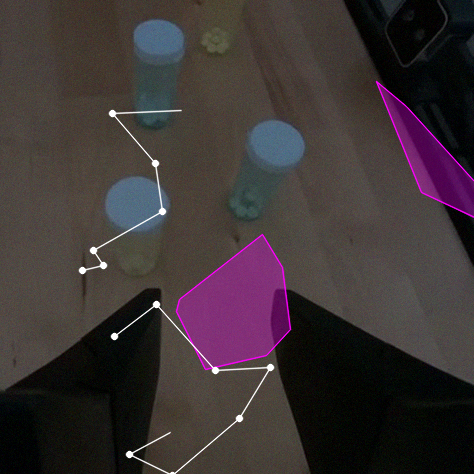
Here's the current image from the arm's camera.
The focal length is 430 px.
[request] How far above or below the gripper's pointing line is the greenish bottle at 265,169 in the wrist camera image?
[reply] 1.7 centimeters up.
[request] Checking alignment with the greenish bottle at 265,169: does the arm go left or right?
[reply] Right, I think.
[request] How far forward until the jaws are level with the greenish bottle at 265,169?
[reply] Around 11.2 centimeters to go.
